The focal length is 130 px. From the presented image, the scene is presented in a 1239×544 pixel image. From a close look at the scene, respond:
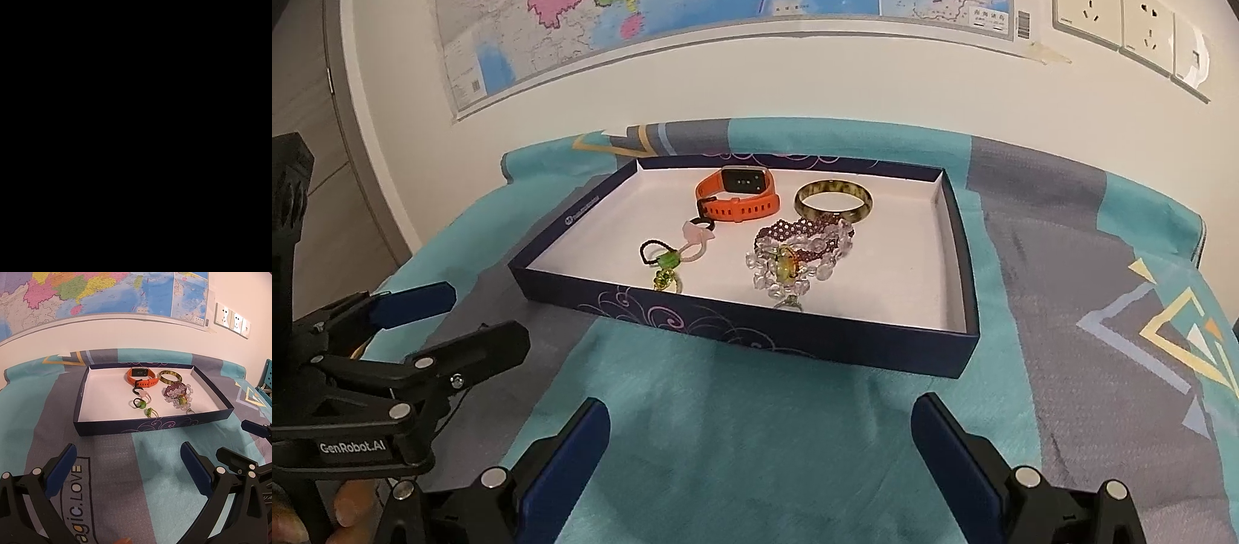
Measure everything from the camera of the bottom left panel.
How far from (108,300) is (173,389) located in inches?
11.63

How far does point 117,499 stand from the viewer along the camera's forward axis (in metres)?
0.118

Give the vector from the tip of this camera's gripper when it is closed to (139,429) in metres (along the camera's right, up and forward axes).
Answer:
(0.014, 0.003, 0.057)

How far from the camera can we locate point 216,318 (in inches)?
12.13

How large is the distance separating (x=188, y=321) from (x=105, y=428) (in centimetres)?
40.2

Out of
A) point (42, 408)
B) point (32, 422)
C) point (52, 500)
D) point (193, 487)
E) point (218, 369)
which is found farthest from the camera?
point (218, 369)

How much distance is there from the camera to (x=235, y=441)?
18.6cm

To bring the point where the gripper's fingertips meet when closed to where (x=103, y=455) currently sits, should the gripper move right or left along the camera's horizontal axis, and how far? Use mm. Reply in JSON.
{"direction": "left", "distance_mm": 35}

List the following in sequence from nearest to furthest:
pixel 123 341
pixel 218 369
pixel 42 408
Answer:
pixel 42 408, pixel 123 341, pixel 218 369

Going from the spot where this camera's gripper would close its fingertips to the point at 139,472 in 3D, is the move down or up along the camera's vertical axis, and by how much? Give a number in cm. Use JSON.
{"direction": "down", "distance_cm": 4.7}

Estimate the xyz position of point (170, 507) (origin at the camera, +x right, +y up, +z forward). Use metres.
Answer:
(0.042, -0.116, 0.113)

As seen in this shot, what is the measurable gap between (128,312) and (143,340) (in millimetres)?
101

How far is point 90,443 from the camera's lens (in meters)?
0.170

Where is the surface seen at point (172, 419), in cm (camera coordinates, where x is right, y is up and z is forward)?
(5.4, -1.6, 18.4)

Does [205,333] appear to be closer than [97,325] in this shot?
No

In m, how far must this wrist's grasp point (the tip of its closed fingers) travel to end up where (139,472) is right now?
0.051

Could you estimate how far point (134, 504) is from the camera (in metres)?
0.116

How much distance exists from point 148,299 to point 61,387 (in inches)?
13.11

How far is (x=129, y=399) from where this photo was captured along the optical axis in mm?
245

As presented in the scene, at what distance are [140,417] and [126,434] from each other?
4.0 centimetres

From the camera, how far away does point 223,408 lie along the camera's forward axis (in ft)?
0.775

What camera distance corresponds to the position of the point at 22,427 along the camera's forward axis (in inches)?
6.55

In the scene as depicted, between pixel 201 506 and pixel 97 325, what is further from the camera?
pixel 97 325

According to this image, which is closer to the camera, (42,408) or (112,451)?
(112,451)

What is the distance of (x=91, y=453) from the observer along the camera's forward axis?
159 mm

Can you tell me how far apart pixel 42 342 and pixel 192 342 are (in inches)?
19.46

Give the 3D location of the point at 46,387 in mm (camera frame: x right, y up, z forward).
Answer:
(-225, 53, 263)
